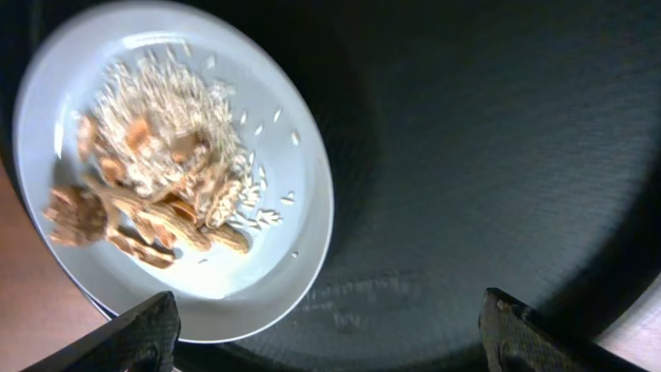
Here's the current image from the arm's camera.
From the viewpoint of this photo, point (606, 344) is 17 cm away.
Between point (209, 33) and point (619, 285), the distance is 23 cm.
Along the camera's viewing axis, point (28, 133) is 20 cm out.
The distance between the camera and point (619, 285) comes out to 16 cm.
